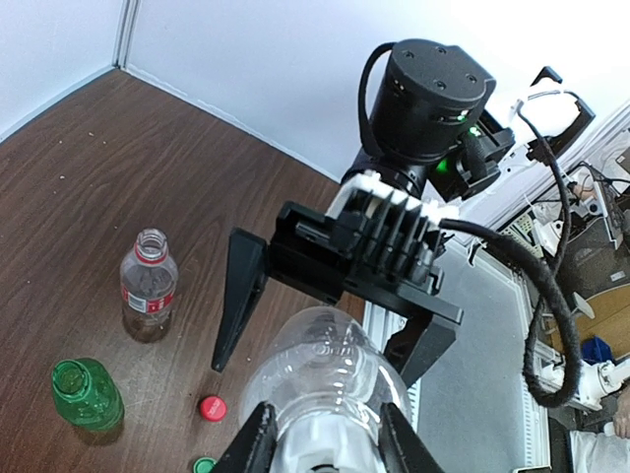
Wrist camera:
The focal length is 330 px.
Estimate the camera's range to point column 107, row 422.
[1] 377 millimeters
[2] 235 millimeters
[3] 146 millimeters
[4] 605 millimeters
[2]
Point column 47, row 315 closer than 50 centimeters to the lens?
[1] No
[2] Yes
[2]
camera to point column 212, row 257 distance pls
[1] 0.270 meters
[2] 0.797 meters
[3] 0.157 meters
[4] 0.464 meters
[4]
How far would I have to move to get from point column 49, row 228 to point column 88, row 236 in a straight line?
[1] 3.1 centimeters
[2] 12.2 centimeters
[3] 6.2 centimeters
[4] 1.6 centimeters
[3]
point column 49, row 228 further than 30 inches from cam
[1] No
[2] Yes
[1]
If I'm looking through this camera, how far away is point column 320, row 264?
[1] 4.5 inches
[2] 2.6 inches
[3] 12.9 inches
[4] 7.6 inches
[4]
